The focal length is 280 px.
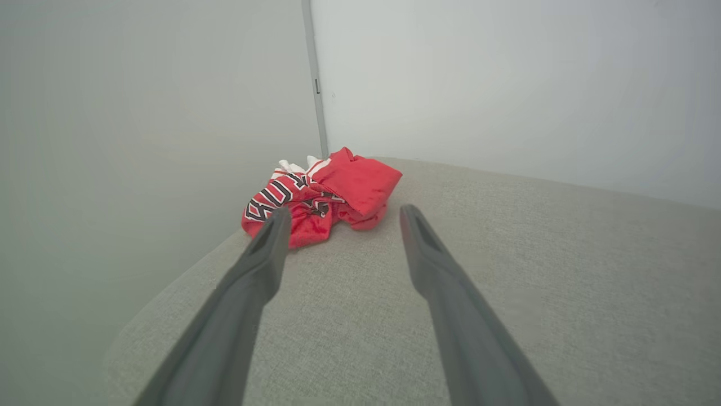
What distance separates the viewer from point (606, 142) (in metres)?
0.503

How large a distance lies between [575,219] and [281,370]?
35.7 centimetres

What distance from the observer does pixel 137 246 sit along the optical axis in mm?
457

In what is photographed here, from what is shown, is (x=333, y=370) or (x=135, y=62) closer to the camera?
(x=333, y=370)

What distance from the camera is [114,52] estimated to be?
37.8 cm

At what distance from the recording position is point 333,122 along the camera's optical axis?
2.642 feet

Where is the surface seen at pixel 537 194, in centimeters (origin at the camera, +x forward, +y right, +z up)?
(38.5, 25.3, 0.0)

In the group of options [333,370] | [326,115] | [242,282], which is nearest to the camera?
[242,282]

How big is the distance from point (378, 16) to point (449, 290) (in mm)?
686

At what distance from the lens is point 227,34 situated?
50.9 cm

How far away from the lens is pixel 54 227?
358mm

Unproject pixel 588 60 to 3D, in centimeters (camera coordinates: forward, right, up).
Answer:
(46.8, 40.7, 23.7)

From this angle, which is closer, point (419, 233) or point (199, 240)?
point (419, 233)

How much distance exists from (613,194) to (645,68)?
9.72 inches

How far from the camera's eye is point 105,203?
407mm

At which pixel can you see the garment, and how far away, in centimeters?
(321, 195), 34.2 centimeters

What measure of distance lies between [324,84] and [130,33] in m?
0.448

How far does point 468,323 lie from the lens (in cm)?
6.2
